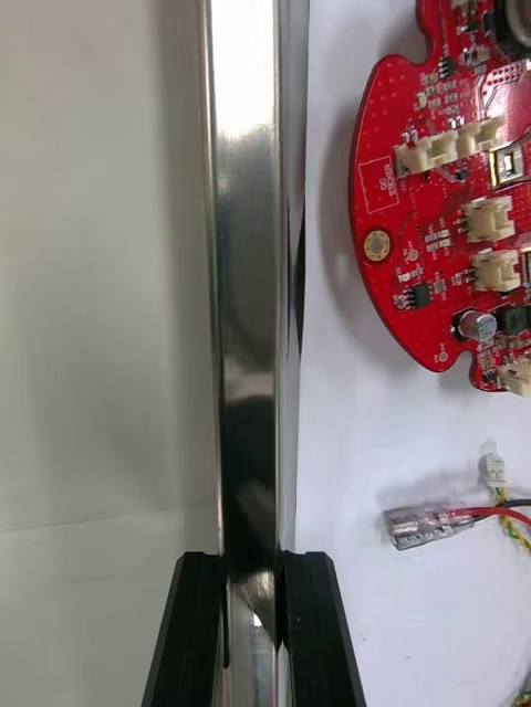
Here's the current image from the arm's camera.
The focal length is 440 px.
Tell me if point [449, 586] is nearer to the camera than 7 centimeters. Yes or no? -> No.
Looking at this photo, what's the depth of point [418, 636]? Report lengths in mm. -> About 153 millimeters.
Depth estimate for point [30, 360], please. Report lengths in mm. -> About 102 millimeters.
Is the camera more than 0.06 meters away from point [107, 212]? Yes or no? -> Yes.
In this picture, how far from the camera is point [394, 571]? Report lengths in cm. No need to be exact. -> About 14 centimeters.
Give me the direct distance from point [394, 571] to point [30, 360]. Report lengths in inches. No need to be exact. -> About 5 inches.
